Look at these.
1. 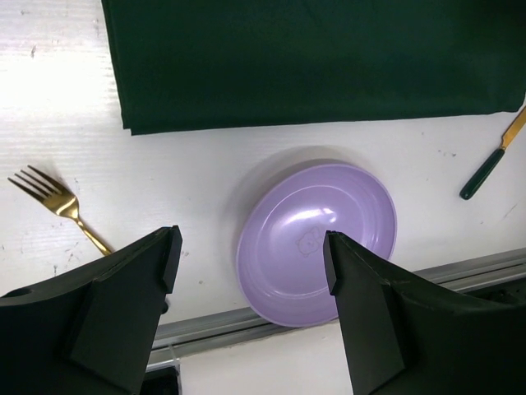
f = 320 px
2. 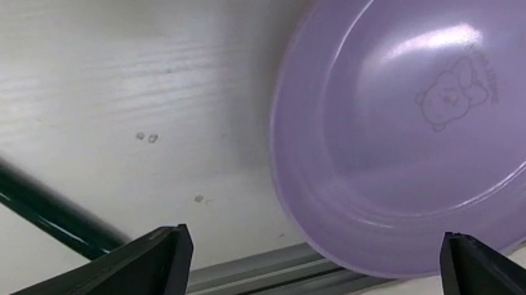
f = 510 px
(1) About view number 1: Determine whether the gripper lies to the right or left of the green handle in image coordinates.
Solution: left
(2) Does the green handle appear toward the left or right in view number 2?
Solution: left
